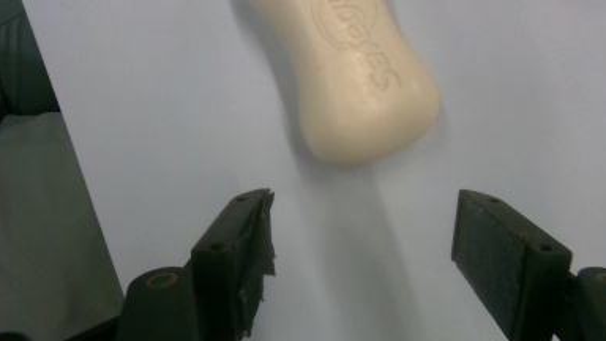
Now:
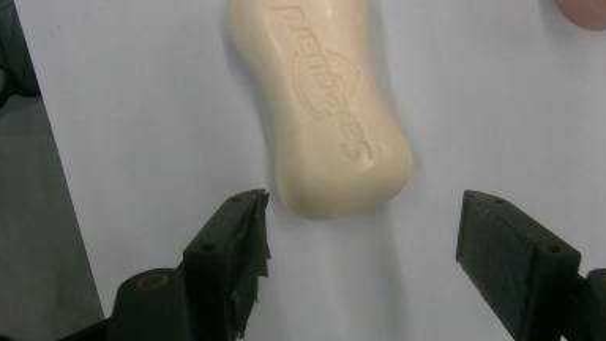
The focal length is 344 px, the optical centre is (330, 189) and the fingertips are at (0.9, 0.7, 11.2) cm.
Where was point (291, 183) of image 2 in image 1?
[319, 122]
